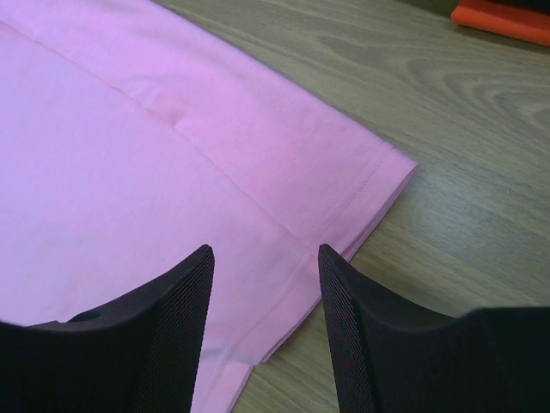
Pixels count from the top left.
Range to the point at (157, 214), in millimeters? 251
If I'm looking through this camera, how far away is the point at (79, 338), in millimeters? 52
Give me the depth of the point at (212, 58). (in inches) 9.2
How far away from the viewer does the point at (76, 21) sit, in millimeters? 273
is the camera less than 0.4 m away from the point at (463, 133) yes
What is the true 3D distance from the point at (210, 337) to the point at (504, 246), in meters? 0.191
